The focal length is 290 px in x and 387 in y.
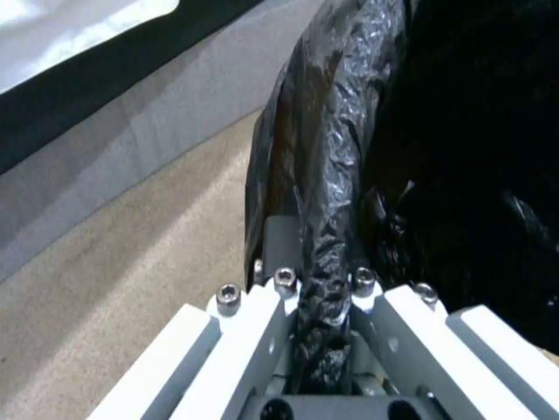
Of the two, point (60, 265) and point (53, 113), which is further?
point (60, 265)

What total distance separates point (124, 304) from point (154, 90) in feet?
0.871

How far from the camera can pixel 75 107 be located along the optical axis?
0.335 m

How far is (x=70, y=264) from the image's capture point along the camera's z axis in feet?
1.526

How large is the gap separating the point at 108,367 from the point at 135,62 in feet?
1.055

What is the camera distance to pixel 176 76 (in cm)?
48.7

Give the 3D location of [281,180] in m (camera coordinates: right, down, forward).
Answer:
(0.001, -0.009, 0.118)

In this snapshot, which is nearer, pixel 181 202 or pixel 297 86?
pixel 297 86

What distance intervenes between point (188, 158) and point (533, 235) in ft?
1.815

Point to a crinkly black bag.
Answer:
(338, 151)

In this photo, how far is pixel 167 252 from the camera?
1.617ft

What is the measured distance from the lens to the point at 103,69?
0.338 meters

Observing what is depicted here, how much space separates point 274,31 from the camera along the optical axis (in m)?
0.598

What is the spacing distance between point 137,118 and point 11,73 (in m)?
0.225

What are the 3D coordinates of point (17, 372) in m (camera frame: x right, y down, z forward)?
(-0.362, 0.170, 0.387)

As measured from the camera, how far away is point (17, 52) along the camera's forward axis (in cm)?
24.4

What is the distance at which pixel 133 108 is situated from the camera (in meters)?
0.461

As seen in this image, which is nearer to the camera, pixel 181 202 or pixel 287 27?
pixel 181 202
